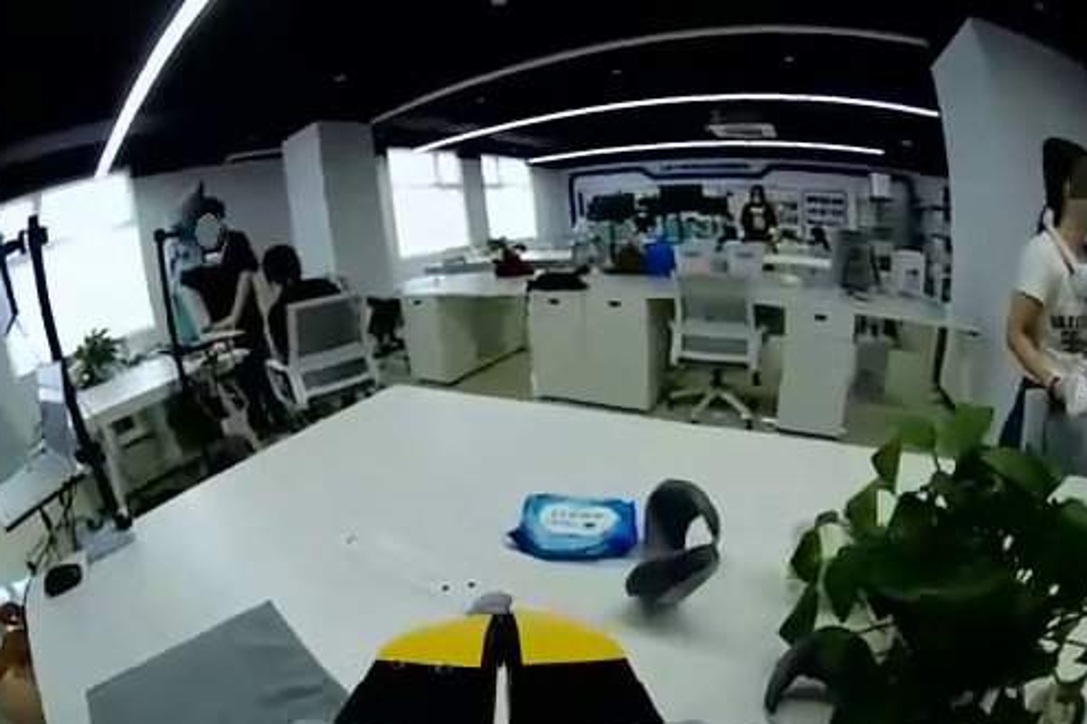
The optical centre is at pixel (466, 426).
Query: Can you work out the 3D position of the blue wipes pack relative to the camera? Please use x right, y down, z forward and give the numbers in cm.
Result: (12.3, 17.0, 62.8)
